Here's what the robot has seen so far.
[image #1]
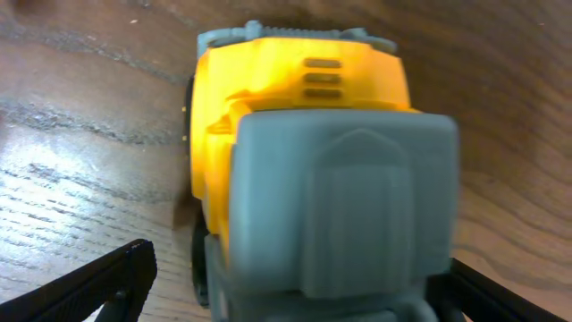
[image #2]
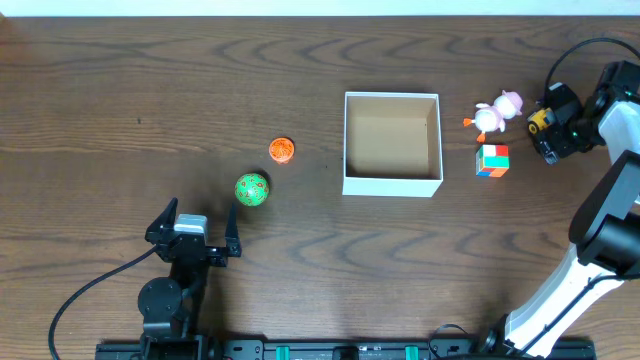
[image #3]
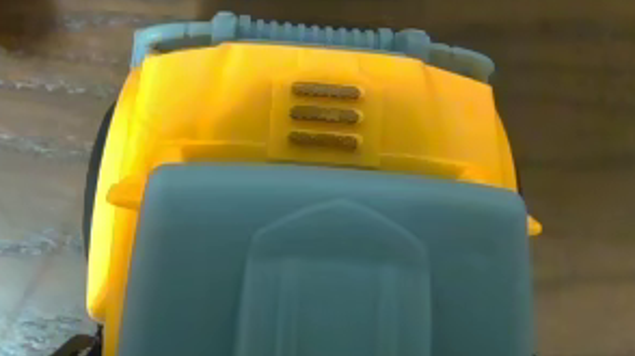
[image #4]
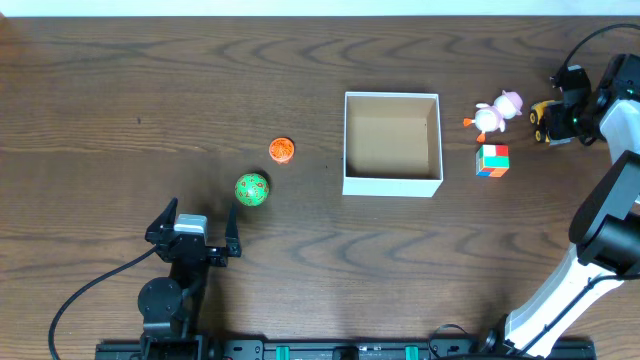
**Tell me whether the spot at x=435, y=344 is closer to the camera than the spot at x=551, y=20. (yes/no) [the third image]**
yes

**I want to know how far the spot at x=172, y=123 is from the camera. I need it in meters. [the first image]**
0.101

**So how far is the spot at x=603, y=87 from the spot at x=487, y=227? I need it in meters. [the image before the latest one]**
0.083

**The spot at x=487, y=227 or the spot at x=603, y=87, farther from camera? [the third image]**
spot at x=603, y=87

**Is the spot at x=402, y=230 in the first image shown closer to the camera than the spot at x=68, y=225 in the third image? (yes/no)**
yes

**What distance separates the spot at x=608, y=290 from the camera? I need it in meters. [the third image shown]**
0.142

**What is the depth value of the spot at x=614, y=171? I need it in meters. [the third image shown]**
0.140

